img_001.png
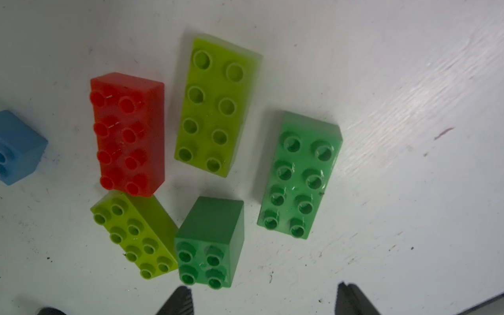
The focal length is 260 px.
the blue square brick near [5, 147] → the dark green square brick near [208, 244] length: 14.0 cm.
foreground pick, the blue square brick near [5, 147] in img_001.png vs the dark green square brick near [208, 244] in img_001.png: The dark green square brick.
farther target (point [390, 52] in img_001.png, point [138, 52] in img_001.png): Point [138, 52] in img_001.png.
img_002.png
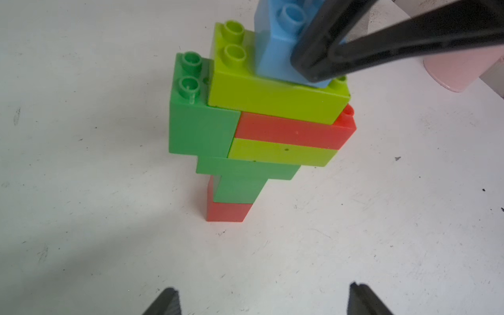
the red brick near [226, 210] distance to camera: 21.7 cm.
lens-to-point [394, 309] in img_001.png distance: 19.3 cm.
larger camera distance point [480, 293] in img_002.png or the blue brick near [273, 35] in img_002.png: Point [480, 293] in img_002.png.
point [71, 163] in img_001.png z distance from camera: 19.5 cm.
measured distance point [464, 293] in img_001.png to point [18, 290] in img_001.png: 38.4 cm.
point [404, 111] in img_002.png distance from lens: 39.3 cm.
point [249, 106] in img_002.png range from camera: 10.7 cm.
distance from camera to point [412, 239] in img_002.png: 27.9 cm.
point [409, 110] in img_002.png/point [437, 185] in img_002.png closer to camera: Point [437, 185] in img_002.png.
